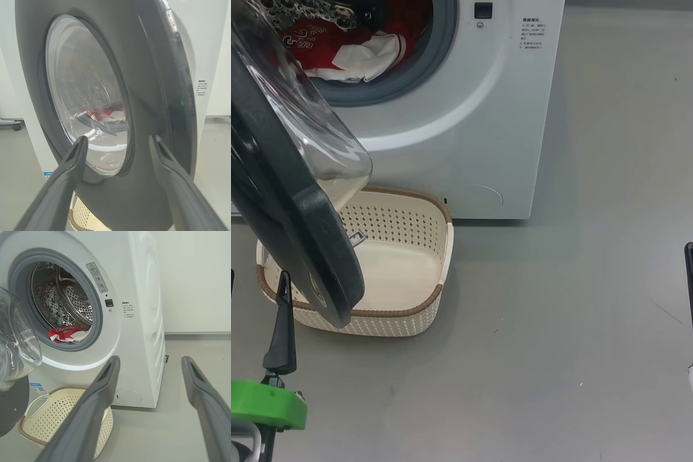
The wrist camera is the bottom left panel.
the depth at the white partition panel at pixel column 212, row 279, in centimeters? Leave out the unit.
77.9
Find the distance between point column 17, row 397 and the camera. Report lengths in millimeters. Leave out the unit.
433
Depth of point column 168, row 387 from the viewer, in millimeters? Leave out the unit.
711
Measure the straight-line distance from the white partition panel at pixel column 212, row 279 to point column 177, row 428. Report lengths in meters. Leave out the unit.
0.761
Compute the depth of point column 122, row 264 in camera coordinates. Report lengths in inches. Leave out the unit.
15.6
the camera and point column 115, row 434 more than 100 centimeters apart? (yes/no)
No.
